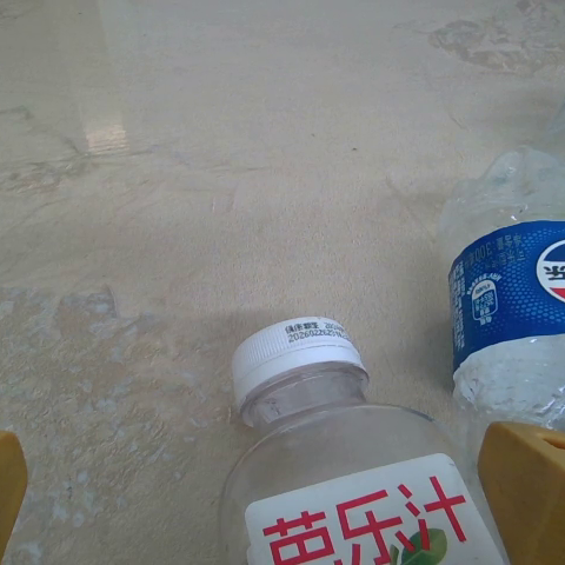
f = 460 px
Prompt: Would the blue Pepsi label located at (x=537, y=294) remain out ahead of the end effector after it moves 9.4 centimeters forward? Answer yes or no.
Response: No

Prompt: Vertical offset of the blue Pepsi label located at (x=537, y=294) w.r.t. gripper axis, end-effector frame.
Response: Up by 1.2 centimeters

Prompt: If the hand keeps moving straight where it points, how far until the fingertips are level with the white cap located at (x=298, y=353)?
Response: Roughly 3.7 centimeters

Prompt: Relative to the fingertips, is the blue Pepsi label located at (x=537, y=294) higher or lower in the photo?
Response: Higher

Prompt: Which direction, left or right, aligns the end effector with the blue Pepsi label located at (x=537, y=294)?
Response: Right

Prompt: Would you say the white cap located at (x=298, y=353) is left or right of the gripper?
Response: Right

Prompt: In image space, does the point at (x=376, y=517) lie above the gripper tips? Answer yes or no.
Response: No

